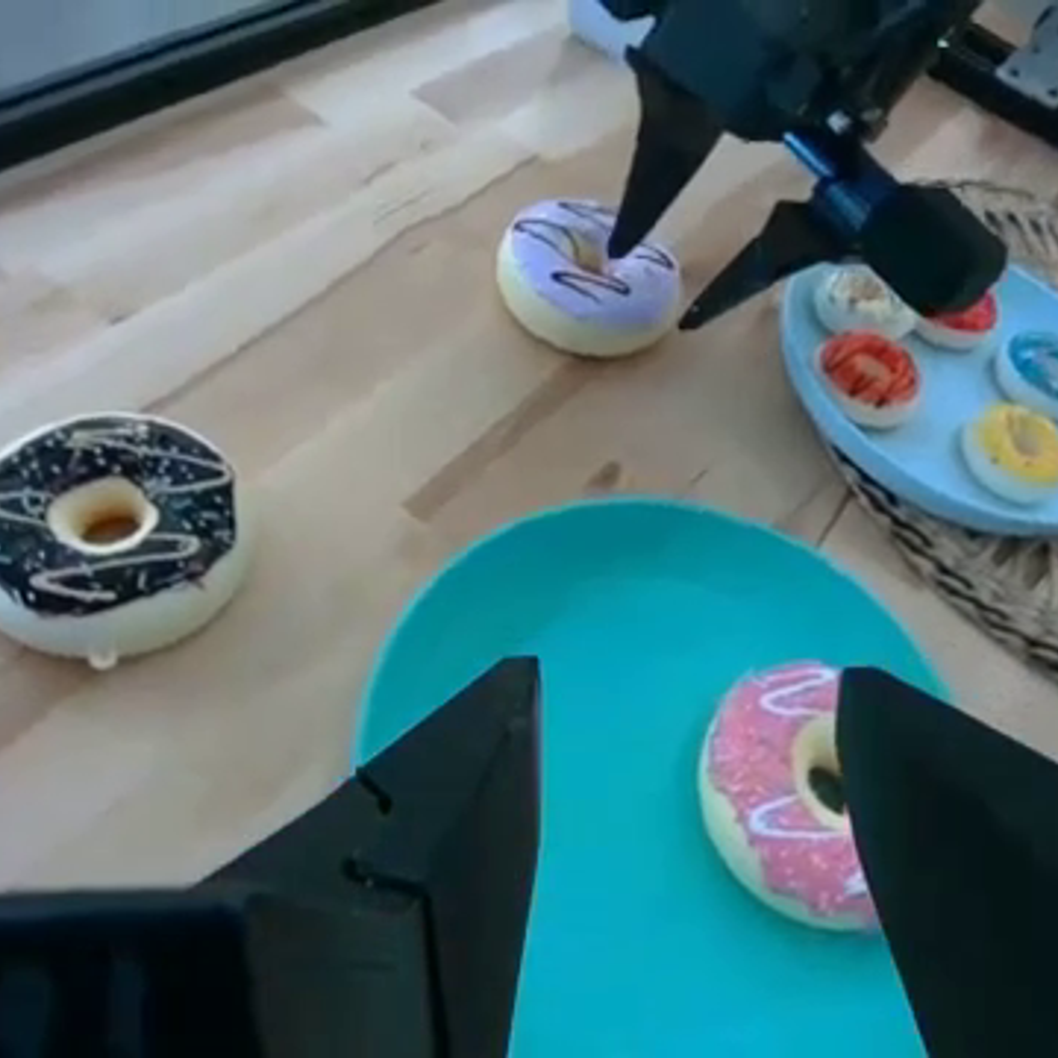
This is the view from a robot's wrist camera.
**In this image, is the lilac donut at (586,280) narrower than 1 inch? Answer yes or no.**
no

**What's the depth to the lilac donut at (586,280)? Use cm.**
38.9

